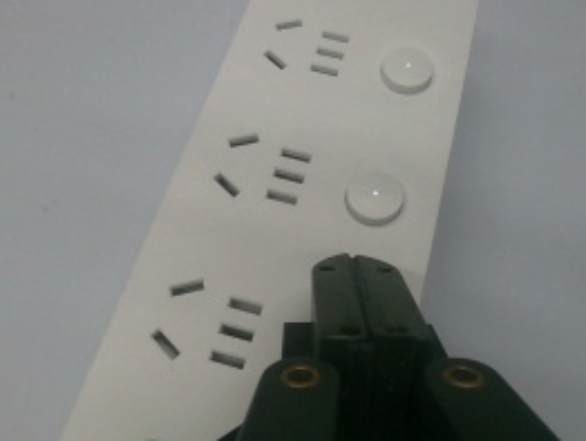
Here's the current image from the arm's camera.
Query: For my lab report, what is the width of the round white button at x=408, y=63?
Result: 1.4 centimeters
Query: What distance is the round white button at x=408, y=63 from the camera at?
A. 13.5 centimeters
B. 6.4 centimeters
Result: A. 13.5 centimeters
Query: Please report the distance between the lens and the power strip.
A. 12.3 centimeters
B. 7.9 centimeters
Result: A. 12.3 centimeters
